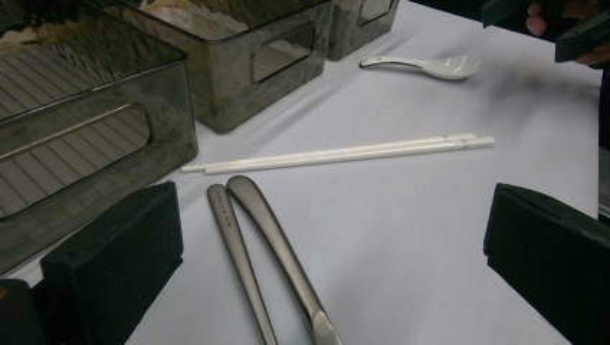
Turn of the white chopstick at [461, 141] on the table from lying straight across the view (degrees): 13
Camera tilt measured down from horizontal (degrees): 47
